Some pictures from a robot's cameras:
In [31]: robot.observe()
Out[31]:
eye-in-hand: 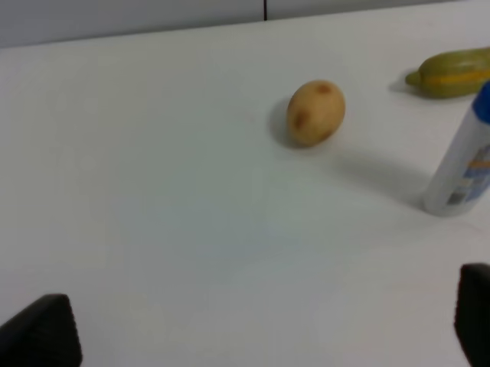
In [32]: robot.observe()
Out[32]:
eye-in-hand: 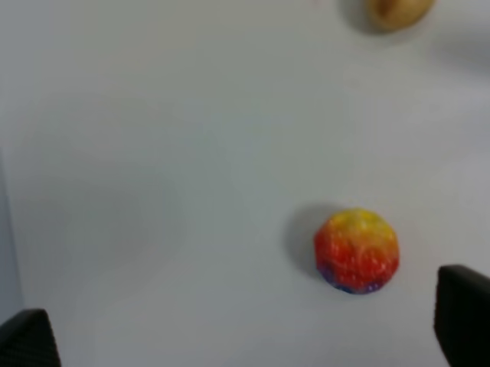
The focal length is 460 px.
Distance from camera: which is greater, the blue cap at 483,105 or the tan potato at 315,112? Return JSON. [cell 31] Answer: {"estimate": "tan potato"}
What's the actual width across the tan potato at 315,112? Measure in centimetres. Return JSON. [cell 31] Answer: {"estimate_cm": 5.8}
